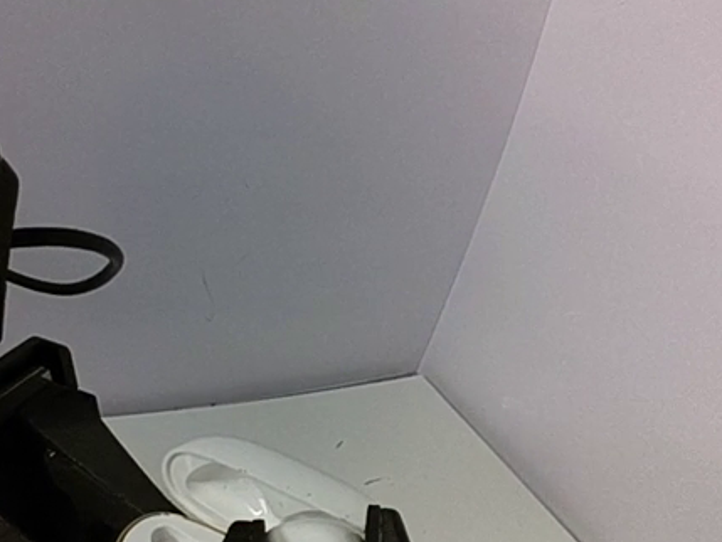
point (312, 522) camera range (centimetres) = 9.3
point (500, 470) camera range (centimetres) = 67.9
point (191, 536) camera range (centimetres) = 10.7
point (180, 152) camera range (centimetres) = 48.7
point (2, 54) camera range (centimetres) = 35.9
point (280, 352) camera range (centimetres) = 68.1
